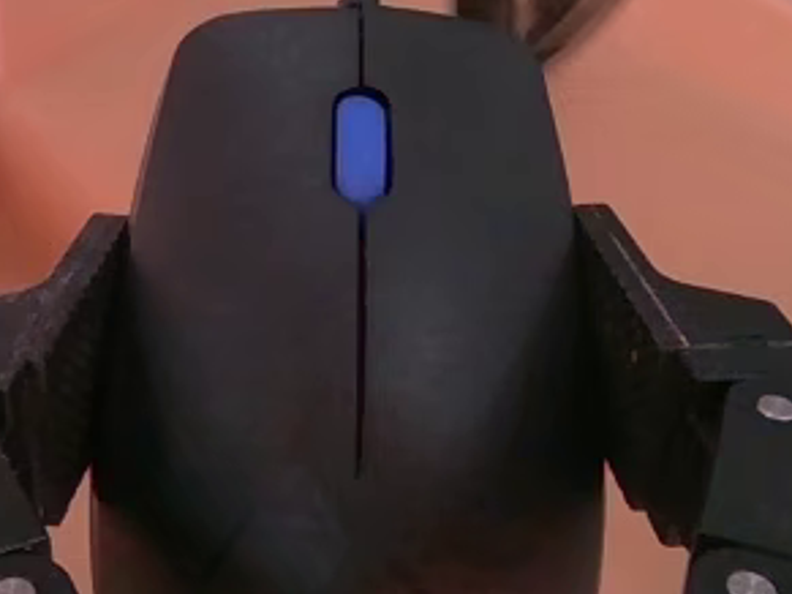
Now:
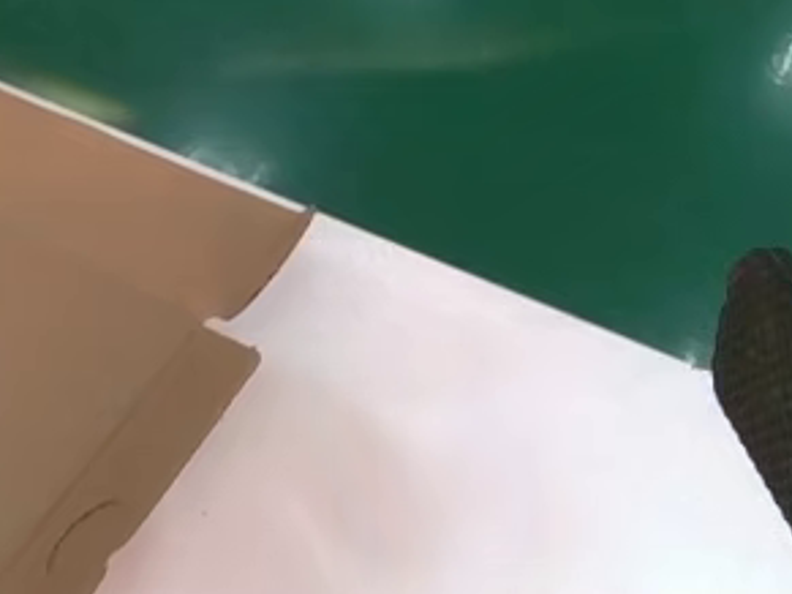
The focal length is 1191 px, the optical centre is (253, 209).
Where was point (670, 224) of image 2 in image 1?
out of view
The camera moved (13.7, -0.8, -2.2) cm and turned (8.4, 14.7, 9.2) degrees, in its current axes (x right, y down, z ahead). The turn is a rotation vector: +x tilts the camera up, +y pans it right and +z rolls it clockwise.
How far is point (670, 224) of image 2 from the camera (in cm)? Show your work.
In image 1: out of view, so can't triangulate
Estimated depth ≈ 136.0 cm
